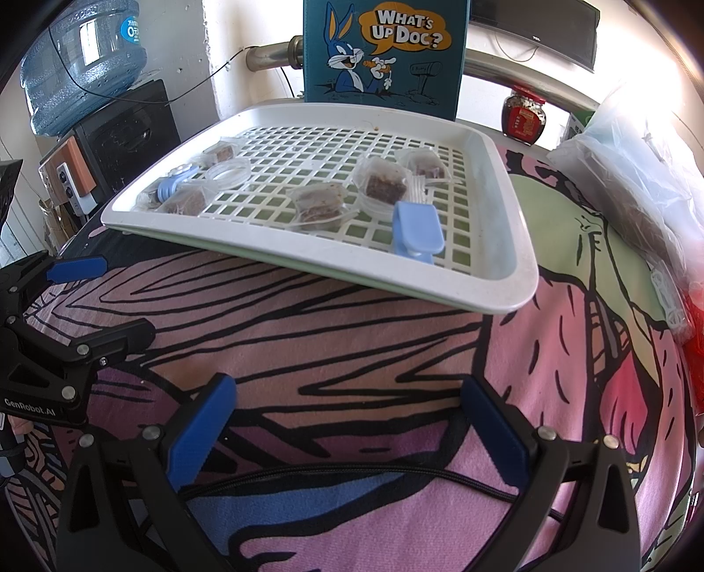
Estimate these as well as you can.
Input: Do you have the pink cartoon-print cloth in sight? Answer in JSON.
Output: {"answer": true}
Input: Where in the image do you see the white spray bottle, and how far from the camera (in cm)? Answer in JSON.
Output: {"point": null, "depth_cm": null}
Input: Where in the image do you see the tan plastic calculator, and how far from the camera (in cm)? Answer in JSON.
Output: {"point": null, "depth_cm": null}
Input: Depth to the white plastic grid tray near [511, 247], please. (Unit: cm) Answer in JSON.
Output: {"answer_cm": 11.8}
